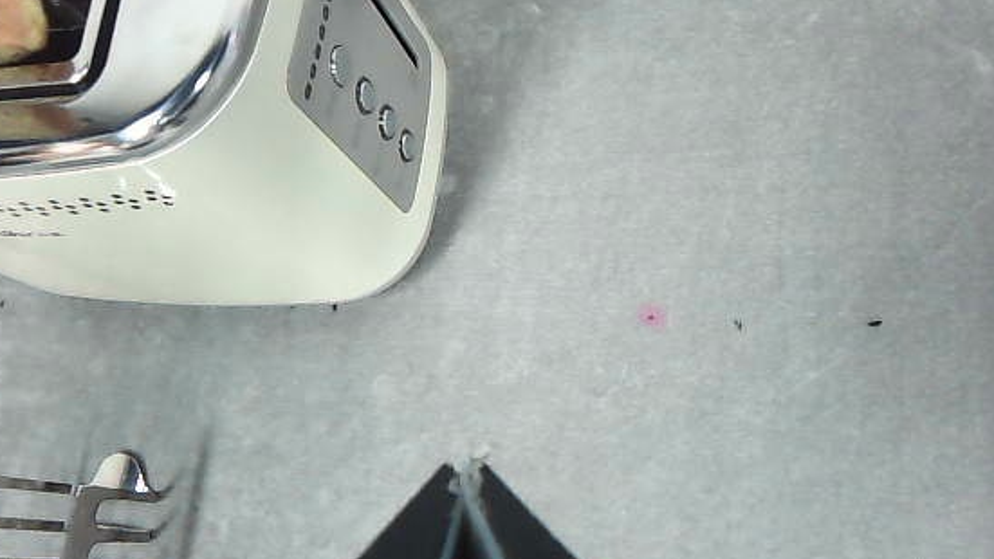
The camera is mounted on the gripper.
In the left-right direction, the grey button at (341,60) is displaced from the claw by 1.9 inches to the left.
Measured along the approach axis, the fingertips are short of the grey button at (341,60) by 7.5 inches.
The along-axis distance from the fingertips to the toaster works out to 5.4 inches.
